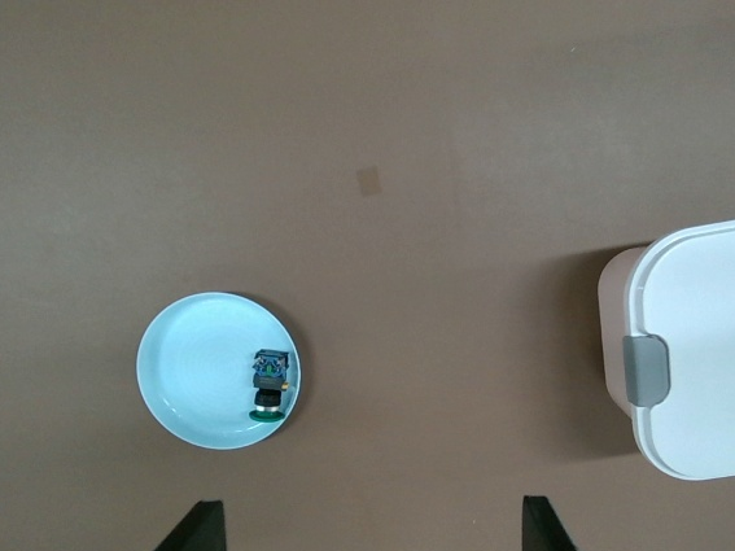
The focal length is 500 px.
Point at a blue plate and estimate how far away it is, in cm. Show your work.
Location: (198, 346)
Endpoints: (136, 371), (300, 371)
Size in the image = 300 − 136 = 164 px
Actual size ≈ 18.5 cm
Depth = focal length × actual size / size in the image = 500 × 18.5 / 164 = 56.4 cm
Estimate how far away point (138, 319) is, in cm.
57.6
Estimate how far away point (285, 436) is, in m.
0.605
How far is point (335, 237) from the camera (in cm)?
56.7
